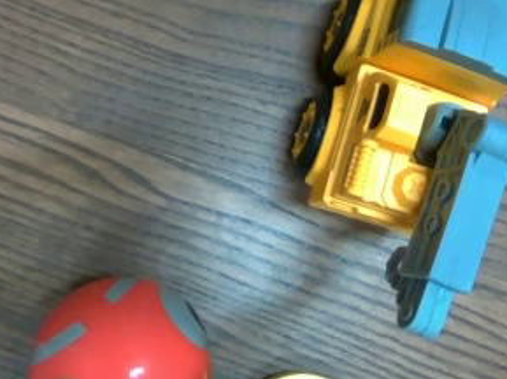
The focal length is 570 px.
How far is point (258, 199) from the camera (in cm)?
22.6
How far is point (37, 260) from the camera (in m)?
0.212
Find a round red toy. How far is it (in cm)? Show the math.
Location: (120, 371)
Edges: (30, 371), (209, 371)
Size in pixels = 209 − 30 = 179 px
Real size ≈ 5.3 cm
Distance from the camera = focal length × real size / size in pixels = 570 × 5.3 / 179 = 16.9 cm
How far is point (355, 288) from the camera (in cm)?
23.1
